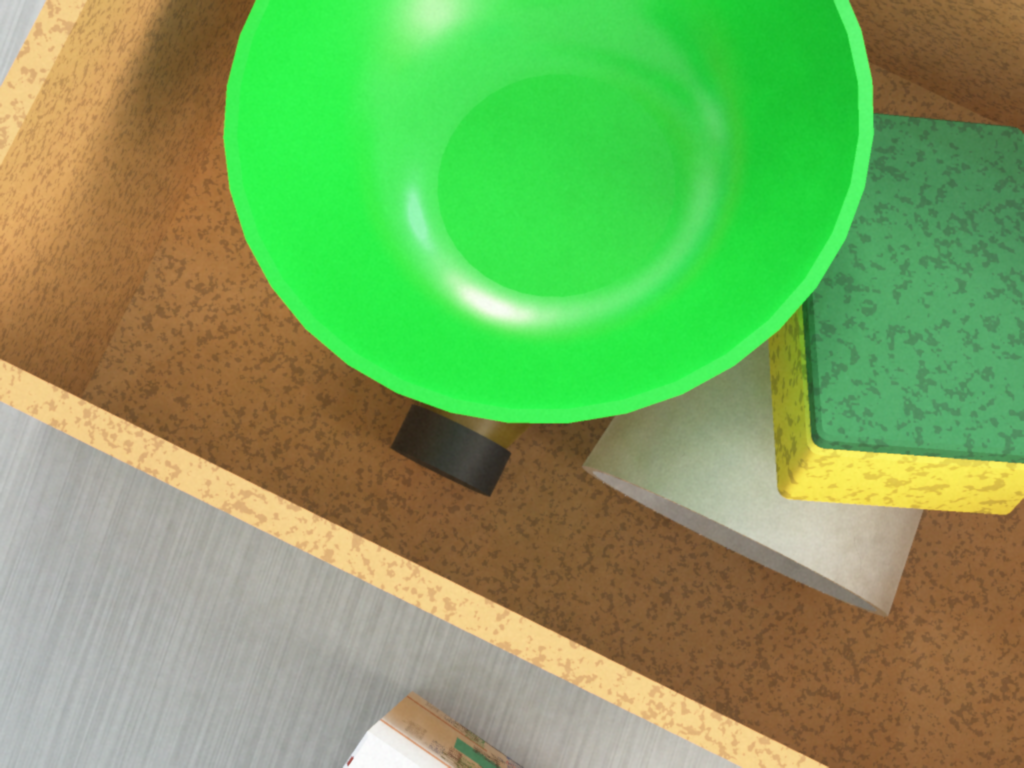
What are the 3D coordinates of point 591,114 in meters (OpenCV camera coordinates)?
(0.019, -0.064, 0.513)

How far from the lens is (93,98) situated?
479mm

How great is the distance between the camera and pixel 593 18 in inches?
20.28

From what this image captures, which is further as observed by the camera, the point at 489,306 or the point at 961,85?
the point at 961,85

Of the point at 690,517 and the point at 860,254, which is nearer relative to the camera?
the point at 860,254

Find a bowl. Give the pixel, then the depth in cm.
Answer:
(546,187), 50.8 cm

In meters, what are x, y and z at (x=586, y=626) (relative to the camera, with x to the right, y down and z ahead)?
(0.021, 0.067, 0.595)

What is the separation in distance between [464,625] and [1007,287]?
0.150 m

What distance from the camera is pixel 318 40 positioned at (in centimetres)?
49.7

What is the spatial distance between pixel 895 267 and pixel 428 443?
0.143 metres

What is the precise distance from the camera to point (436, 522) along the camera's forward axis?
23.55 inches

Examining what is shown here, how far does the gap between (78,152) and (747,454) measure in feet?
0.565

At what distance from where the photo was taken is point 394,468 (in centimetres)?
60.0

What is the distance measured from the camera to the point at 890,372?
46.8 centimetres

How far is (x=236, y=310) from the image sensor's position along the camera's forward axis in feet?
1.982

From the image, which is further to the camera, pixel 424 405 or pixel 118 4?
pixel 424 405

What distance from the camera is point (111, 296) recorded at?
580 mm

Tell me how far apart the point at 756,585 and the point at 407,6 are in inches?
7.63
